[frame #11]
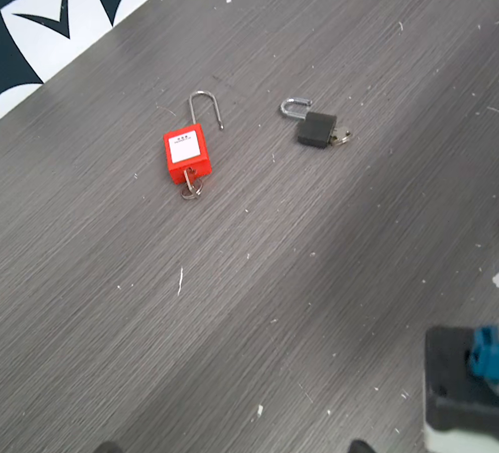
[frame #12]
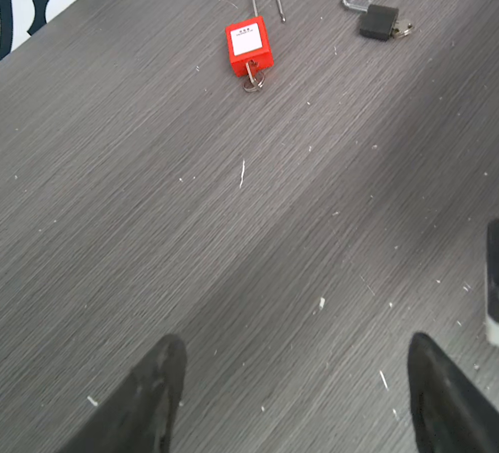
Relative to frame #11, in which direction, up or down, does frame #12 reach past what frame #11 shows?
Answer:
down
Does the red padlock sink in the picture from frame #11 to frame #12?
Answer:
no
